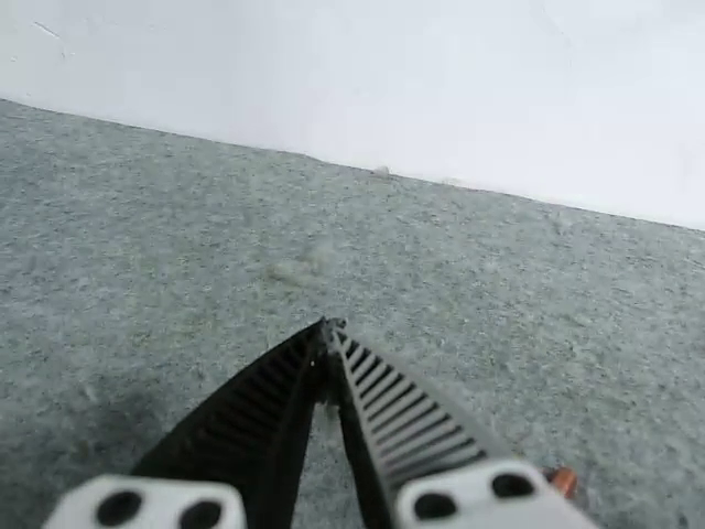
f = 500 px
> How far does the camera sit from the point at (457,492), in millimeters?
~74 millimeters.
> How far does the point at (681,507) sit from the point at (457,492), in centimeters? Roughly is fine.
~21 centimeters.
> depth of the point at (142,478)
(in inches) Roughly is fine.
~3 inches.
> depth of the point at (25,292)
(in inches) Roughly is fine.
~11 inches.
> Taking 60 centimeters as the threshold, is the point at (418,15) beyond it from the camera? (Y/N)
N.
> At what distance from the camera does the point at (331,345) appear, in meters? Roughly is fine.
~0.13 meters.
